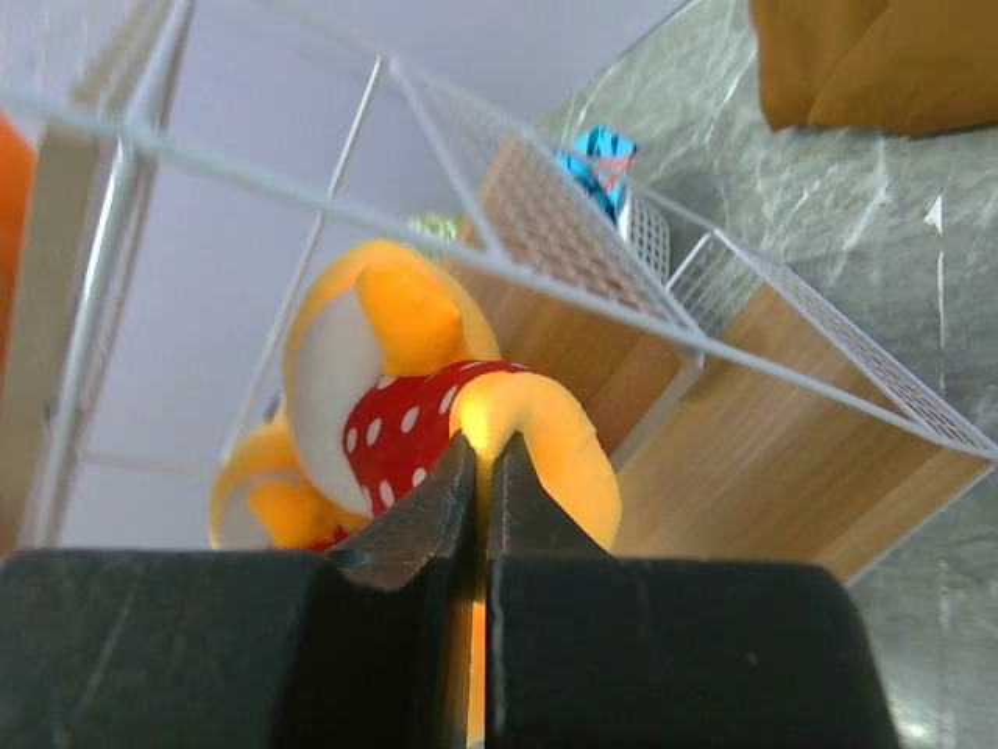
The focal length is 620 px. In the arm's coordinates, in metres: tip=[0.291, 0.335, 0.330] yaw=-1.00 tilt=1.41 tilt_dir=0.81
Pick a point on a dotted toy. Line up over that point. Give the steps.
Dotted toy: pixel (409, 429)
Where the gripper would land: (595, 466)
Error right in the picture ≈ -0.025 m
Error up in the picture ≈ 0.009 m
Picture right, in the arm's axes = (cos(yaw), sin(yaw)) = (cos(-1.00), sin(-1.00)) = (0.540, -0.841)
Picture up, in the arm's axes = (-sin(yaw), cos(yaw)) = (0.841, 0.540)
Move = error right × picture right + error up × picture up = -0.025 × (0.540, -0.841) + 0.009 × (0.841, 0.540) = (-0.006, 0.026) m
New position = tip + move = (0.291, 0.335) + (-0.006, 0.026) = (0.285, 0.361) m
Length of the move = √((-0.006)² + 0.026²) = 0.027 m
Lined up to begin with (within 0.02 m)? 0.027 ≥ 0.02, so no
